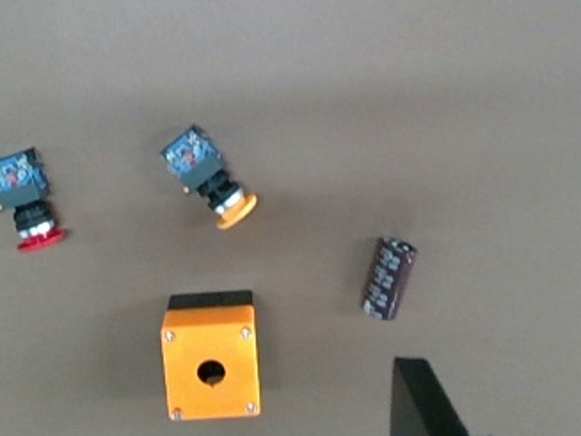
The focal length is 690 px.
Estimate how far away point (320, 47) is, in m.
0.543
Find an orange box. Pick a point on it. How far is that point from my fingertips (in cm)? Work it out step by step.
Where the fingertips would meet: pixel (197, 374), depth: about 16.4 cm
Orange box: pixel (208, 335), depth: about 52.5 cm
Forward = object depth - fingertip depth = 52.5 - 16.4 = 36.1 cm
Right of the fingertips: about -1.5 cm
Down from the fingertips: about 10.2 cm
Straight-line distance = sqrt(forward^2 + right^2 + down^2) = sqrt(36.1^2 + (-1.5)^2 + 10.2^2) = 37.5 cm
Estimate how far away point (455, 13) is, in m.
0.539
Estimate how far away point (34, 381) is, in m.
0.596
